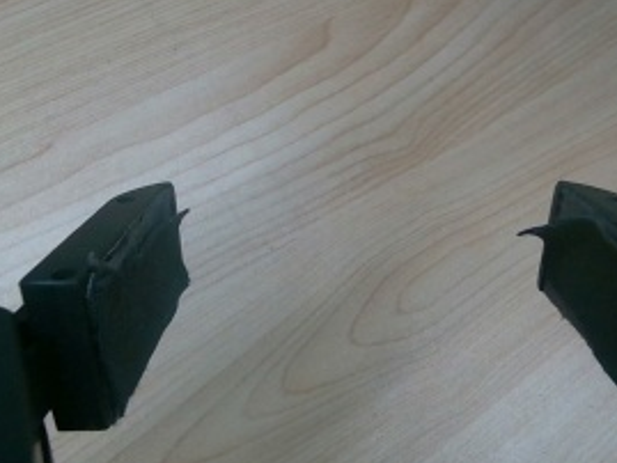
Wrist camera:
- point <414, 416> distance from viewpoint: 7.0 inches.
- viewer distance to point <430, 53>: 9.2 inches.
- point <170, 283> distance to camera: 3.9 inches.
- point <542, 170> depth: 8.6 inches.
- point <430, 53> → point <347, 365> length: 5.9 inches.
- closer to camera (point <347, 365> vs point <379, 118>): Point <347, 365>.
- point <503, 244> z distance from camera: 8.0 inches.
